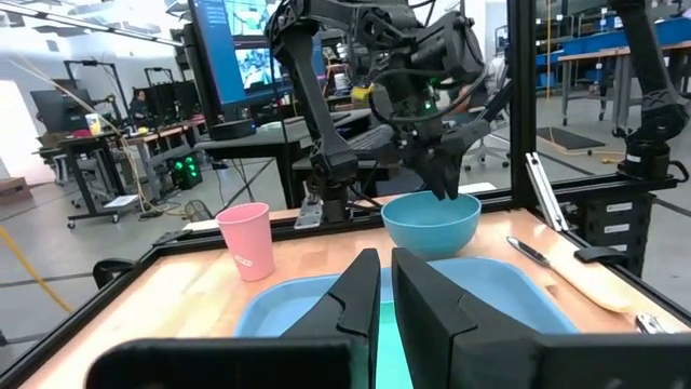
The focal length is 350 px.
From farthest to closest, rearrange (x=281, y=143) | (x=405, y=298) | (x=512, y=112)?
(x=281, y=143)
(x=512, y=112)
(x=405, y=298)

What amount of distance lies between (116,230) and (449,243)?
4244 mm

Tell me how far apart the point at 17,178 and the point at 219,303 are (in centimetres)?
608.3

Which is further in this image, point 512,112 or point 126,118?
point 126,118

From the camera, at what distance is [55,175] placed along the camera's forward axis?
5.04m

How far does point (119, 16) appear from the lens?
16.231 ft

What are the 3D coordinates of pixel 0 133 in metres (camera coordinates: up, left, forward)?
(0.849, 4.552, 4.537)

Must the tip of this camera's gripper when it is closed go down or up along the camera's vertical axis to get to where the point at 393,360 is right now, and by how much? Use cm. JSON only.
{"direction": "down", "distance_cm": 14.6}

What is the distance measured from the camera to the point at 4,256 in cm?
345.5

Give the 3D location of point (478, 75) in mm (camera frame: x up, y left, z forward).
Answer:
(148, -156, 418)

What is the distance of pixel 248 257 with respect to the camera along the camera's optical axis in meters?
0.55

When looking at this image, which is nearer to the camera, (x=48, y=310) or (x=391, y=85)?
(x=391, y=85)

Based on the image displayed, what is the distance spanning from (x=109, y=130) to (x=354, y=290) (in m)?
5.12

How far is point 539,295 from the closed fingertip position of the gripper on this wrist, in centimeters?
34.6

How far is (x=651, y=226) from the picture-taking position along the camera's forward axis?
2257 millimetres

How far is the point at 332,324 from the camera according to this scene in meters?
0.06

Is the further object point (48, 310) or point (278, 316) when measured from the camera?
point (48, 310)

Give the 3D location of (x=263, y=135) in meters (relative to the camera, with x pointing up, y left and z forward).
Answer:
(0.220, 0.296, 1.225)

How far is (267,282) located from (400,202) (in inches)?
10.00

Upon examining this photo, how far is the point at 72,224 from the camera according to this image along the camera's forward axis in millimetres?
4195

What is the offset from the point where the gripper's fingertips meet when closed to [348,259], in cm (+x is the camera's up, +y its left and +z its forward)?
(-8.3, 1.1, 47.5)

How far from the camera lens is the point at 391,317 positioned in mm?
421

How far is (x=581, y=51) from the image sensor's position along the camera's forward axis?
185.84 inches

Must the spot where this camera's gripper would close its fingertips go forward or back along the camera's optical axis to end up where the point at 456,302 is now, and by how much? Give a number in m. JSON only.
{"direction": "back", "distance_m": 0.040}

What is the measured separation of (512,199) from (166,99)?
538.2cm

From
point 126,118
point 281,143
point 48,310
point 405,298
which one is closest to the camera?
point 405,298

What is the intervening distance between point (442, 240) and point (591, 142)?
431.7 cm
